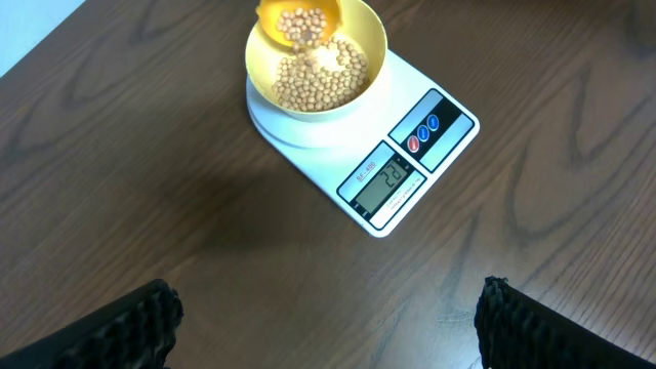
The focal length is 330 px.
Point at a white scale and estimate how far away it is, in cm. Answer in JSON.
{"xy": [374, 155], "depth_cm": 31.3}
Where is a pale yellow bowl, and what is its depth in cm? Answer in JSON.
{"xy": [363, 29], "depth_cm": 30.0}
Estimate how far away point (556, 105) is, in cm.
33.2
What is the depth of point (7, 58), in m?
0.406
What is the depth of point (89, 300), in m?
0.325
